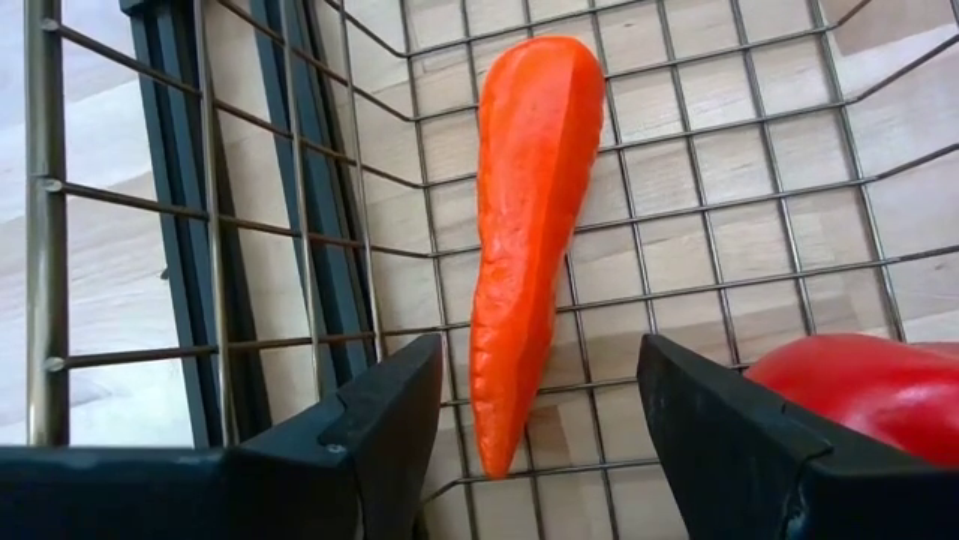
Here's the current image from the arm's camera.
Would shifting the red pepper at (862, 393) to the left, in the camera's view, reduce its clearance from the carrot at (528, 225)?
yes
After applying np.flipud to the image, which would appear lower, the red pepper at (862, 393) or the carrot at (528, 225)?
the carrot
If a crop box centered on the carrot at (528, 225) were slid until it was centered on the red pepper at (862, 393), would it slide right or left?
right
